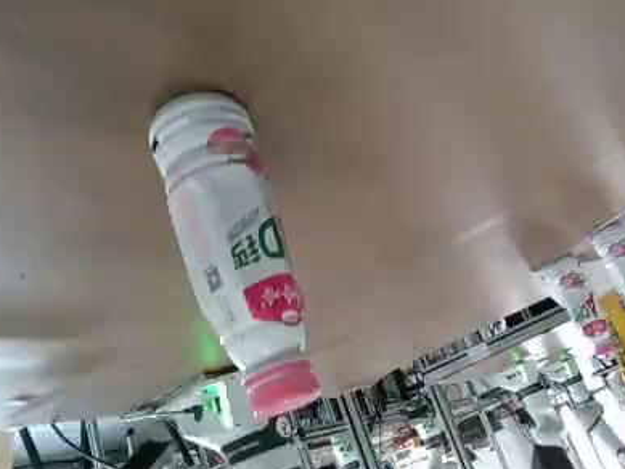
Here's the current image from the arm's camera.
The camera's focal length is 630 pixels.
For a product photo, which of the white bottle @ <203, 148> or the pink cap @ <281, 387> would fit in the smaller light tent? The pink cap.
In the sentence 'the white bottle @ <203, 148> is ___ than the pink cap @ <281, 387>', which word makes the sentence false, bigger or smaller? Smaller.
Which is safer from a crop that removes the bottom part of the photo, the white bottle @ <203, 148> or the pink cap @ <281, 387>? The white bottle.
